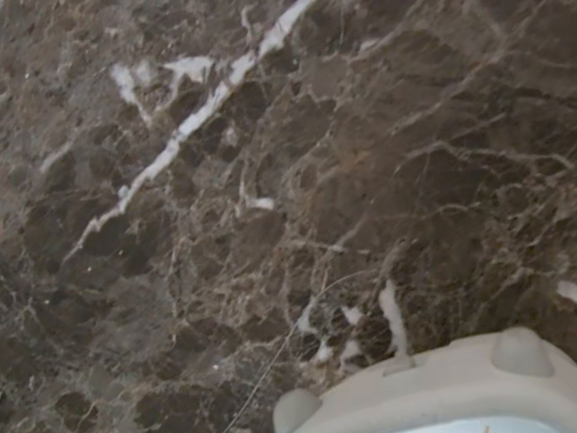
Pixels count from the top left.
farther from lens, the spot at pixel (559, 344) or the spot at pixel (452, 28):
the spot at pixel (452, 28)
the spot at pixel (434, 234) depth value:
0.143 meters
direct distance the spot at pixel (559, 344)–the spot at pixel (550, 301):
0.012 meters
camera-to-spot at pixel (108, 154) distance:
0.207 meters
